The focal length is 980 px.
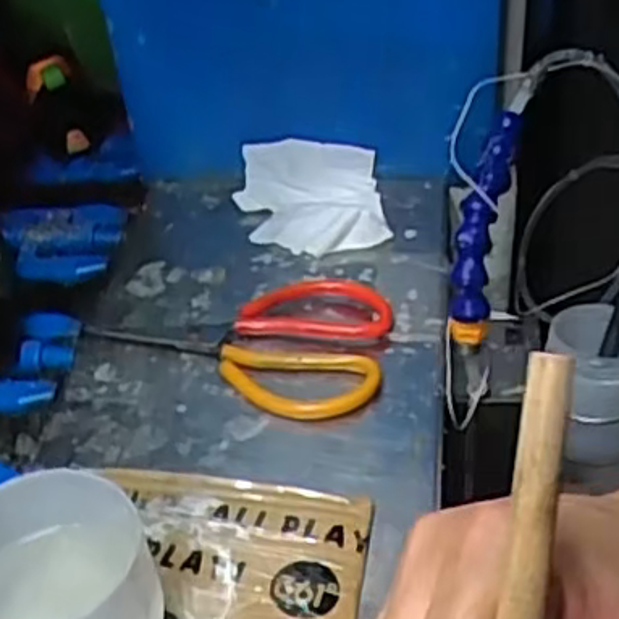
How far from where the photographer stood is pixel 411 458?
1.837ft

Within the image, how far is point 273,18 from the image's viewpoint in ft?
2.515

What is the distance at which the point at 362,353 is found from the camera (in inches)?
24.63

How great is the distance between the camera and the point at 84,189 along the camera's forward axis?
90.0 centimetres

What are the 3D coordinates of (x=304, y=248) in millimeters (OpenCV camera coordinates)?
(-4, -45, 721)

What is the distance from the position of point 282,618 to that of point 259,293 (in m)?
0.274

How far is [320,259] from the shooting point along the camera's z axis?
28.35 inches

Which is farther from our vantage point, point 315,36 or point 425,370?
point 315,36

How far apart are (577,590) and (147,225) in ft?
1.947

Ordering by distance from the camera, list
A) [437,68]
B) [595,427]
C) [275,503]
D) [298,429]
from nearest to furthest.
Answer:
[275,503] < [298,429] < [595,427] < [437,68]

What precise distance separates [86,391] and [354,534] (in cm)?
21.6

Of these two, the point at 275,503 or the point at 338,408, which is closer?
the point at 275,503

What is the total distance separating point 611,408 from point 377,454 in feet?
0.681

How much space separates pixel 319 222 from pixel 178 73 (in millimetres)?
212

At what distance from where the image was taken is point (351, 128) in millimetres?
970

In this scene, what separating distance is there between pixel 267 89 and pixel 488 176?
1.076 feet

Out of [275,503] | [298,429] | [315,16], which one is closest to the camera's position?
[275,503]

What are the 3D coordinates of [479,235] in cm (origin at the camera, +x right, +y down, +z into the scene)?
(10.5, -4.6, 60.6)

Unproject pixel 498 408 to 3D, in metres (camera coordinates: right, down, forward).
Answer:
(0.132, 0.069, 0.678)

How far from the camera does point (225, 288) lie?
705 mm

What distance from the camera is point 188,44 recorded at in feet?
2.610

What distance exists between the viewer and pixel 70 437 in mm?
595
